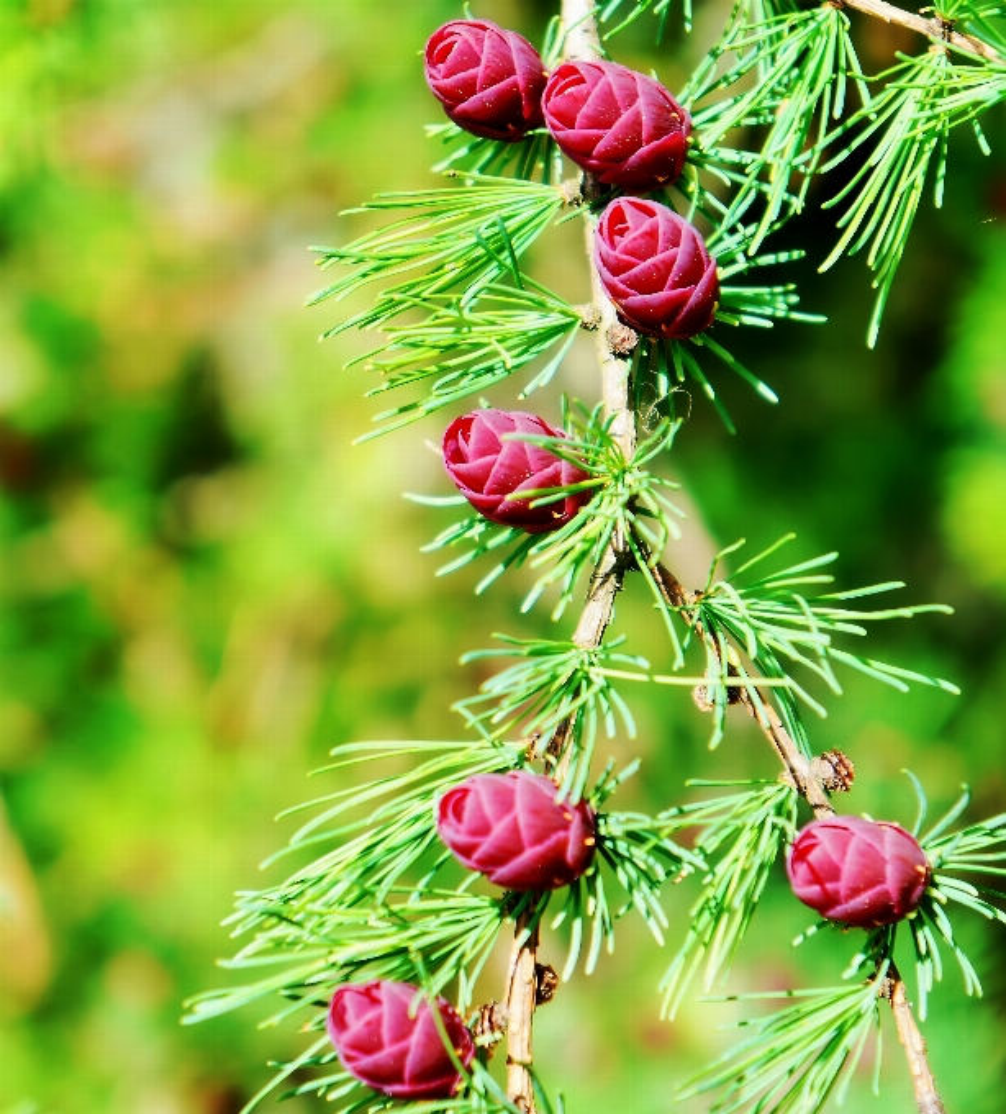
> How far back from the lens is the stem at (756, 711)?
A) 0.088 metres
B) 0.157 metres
B
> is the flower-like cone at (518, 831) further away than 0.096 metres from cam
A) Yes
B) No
A
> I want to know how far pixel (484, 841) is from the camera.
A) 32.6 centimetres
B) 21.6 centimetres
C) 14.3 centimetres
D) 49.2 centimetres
C
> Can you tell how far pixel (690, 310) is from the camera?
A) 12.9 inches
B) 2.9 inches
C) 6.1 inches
C
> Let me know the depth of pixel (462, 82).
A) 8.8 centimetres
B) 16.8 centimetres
B
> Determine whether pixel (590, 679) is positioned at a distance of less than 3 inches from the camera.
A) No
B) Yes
A
